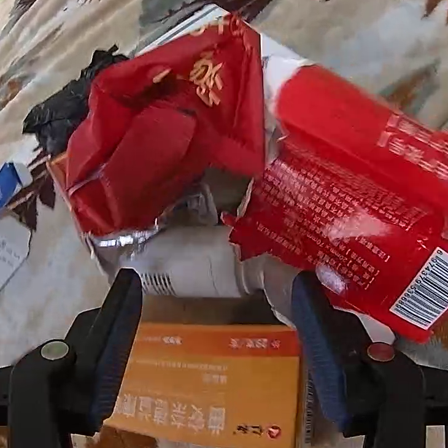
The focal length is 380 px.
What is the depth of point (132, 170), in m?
0.122
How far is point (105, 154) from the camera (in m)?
0.121
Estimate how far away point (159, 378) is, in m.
0.125
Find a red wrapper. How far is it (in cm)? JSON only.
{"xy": [176, 111], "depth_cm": 12.7}
